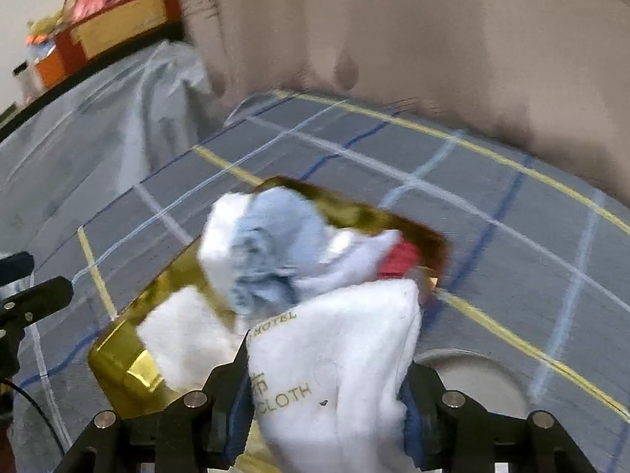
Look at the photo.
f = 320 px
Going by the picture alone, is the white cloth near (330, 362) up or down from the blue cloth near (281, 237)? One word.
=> down
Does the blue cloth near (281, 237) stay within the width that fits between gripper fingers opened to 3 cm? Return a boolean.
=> false
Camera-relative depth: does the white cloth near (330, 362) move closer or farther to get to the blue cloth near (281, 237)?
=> farther
